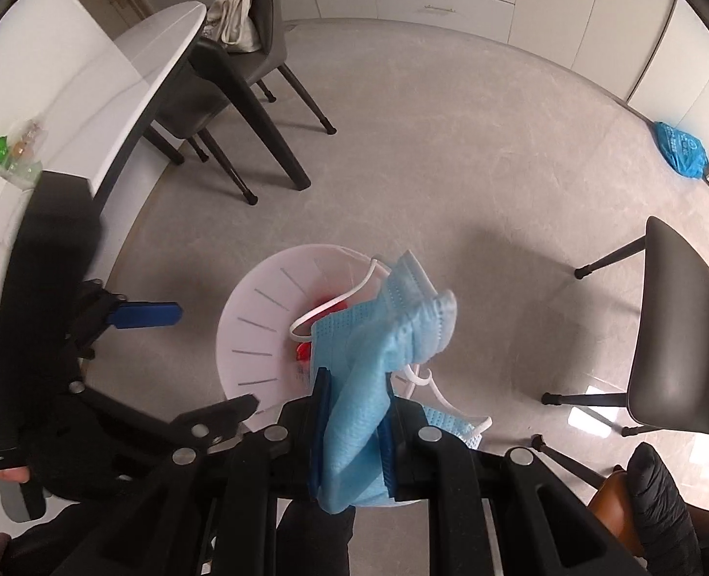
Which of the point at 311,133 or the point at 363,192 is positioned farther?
the point at 311,133

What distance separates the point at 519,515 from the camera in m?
0.044

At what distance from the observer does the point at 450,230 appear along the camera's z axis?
90.0cm

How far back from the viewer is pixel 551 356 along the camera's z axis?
2.473ft

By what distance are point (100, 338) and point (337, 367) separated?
147.5cm

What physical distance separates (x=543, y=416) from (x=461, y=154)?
92.4 cm

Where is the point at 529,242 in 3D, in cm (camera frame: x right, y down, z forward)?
(57.0, -15.4, 85.4)

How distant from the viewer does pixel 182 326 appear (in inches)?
37.42

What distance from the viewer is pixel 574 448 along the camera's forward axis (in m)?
0.660

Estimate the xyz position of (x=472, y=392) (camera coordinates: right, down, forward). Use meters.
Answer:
(0.335, 0.293, 0.767)

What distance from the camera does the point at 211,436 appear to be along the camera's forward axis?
0.105 meters

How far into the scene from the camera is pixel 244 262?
97.5cm

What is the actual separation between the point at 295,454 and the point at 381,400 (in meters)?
0.031

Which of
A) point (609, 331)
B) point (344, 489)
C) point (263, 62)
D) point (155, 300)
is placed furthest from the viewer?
point (155, 300)

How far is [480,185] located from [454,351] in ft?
1.861

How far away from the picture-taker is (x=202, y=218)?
106.1cm

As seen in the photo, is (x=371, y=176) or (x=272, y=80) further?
(x=272, y=80)

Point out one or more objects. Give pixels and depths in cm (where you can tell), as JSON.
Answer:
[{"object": "blue face mask", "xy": [377, 352], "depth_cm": 10.2}, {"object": "white table", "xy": [124, 84]}, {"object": "blue plastic bag", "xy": [683, 150]}]
